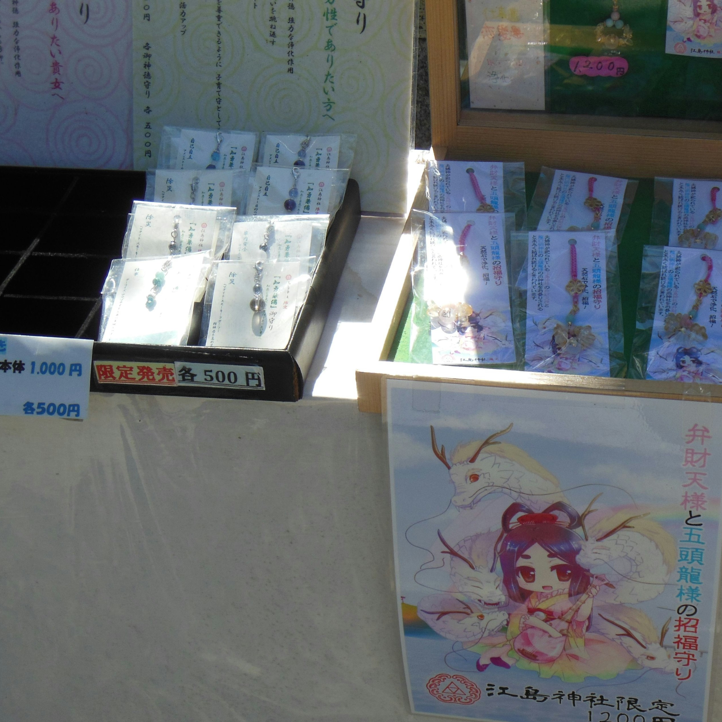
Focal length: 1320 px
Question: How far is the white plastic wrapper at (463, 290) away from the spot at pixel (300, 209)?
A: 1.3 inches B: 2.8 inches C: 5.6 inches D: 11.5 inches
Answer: C: 5.6 inches

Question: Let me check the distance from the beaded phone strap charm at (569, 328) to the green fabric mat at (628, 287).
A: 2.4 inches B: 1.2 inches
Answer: A: 2.4 inches

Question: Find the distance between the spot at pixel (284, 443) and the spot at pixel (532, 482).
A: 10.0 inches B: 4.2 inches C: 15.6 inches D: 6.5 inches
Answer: D: 6.5 inches

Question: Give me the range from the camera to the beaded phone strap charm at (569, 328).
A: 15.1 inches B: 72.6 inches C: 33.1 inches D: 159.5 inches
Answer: C: 33.1 inches

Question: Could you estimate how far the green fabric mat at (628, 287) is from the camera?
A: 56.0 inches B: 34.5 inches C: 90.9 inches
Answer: B: 34.5 inches

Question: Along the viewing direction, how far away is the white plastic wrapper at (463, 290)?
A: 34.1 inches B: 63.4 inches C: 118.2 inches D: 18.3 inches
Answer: A: 34.1 inches

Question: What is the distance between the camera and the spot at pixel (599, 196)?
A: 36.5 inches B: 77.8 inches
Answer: A: 36.5 inches

